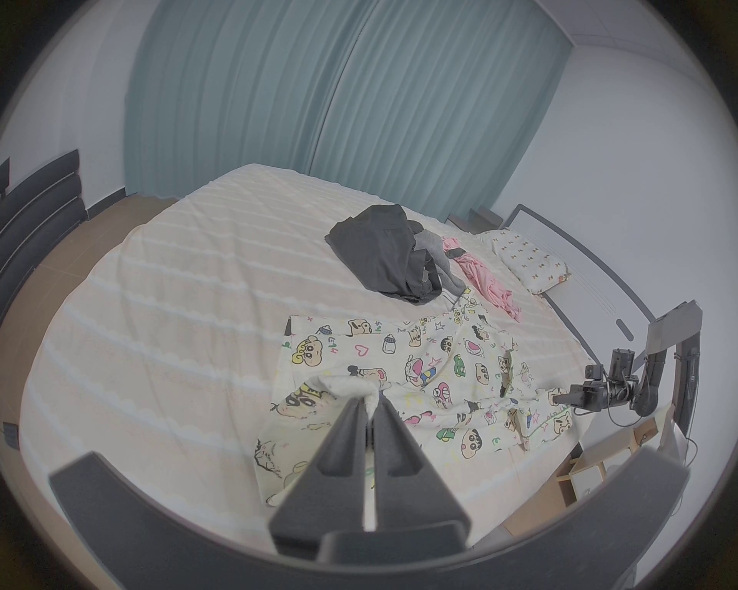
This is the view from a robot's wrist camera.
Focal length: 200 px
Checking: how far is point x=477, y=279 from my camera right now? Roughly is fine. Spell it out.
sixty-nine centimetres
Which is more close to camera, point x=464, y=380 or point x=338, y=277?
point x=464, y=380
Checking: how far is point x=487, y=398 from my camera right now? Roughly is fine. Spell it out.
thirty centimetres
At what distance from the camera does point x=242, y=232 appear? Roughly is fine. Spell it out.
forty-three centimetres
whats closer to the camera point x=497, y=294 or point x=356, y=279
point x=356, y=279
